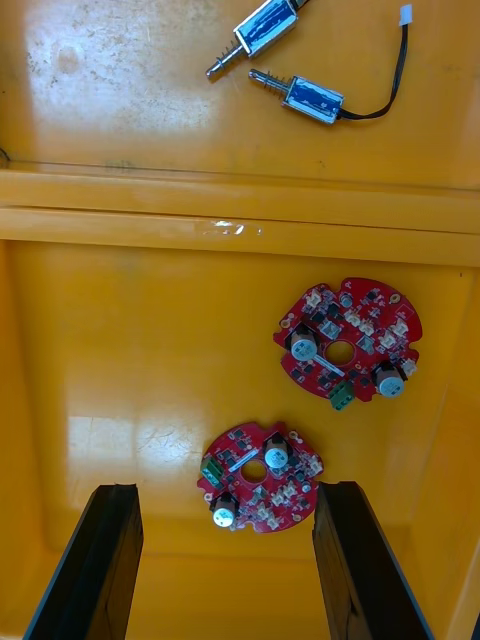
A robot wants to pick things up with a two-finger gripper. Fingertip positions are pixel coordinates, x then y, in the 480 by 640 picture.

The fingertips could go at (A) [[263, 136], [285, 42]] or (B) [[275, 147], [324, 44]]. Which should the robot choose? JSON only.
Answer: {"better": "B", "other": "blocked"}

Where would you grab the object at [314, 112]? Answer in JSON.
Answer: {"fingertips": [[280, 130], [305, 60]]}

